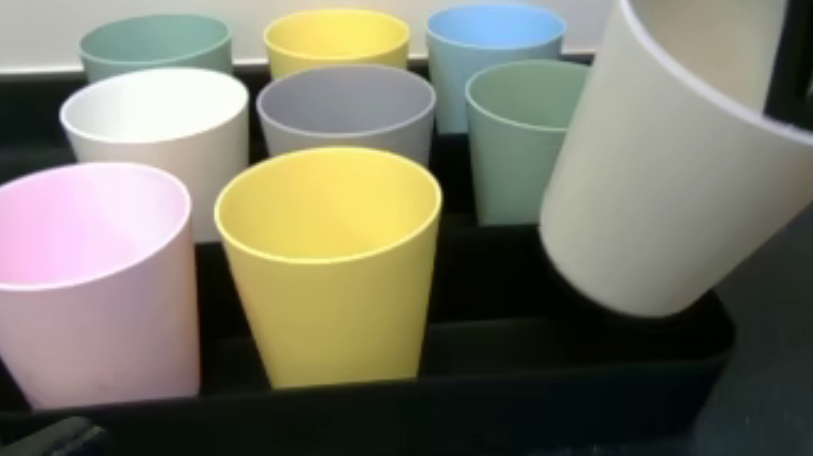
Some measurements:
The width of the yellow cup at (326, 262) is 6 cm.
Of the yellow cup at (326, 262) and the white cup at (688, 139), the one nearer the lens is the white cup.
